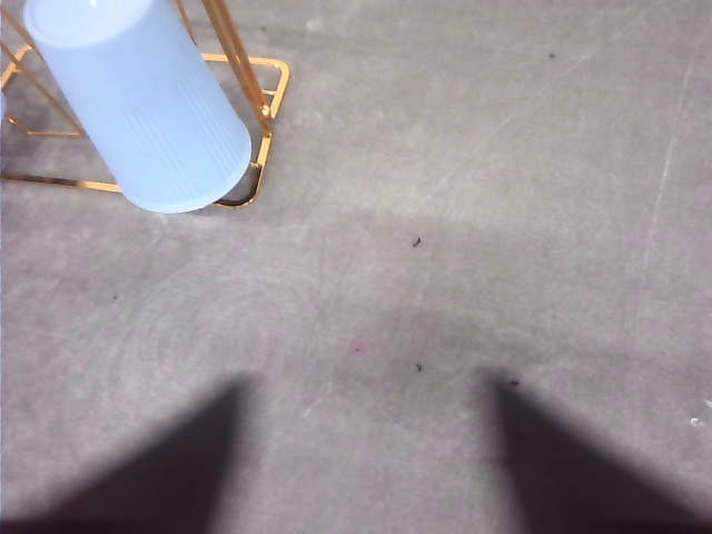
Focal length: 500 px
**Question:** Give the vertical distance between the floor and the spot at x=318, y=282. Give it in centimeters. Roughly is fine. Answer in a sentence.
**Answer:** Relative to the floor, the height of the spot at x=318, y=282 is 0 cm.

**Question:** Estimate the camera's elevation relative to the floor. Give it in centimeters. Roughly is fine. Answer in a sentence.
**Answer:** The camera is 29 cm above the floor.

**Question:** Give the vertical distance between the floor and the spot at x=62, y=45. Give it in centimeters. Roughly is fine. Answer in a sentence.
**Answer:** The spot at x=62, y=45 is 15 cm above the floor.

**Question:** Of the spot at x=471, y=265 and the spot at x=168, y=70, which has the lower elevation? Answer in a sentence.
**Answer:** Of the spot at x=471, y=265 and the spot at x=168, y=70, the spot at x=471, y=265 is lower.

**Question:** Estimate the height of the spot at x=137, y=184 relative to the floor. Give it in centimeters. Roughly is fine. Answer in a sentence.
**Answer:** The spot at x=137, y=184 is 6 cm above the floor.

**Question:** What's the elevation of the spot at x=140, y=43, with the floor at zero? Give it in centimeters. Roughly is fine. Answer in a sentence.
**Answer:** Measured up from the floor, the spot at x=140, y=43 is at 14 cm.

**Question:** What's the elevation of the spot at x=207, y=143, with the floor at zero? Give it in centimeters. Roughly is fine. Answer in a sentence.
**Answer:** Relative to the floor, the height of the spot at x=207, y=143 is 8 cm.

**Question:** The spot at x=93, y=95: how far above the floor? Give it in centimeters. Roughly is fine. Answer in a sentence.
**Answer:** Relative to the floor, the height of the spot at x=93, y=95 is 12 cm.

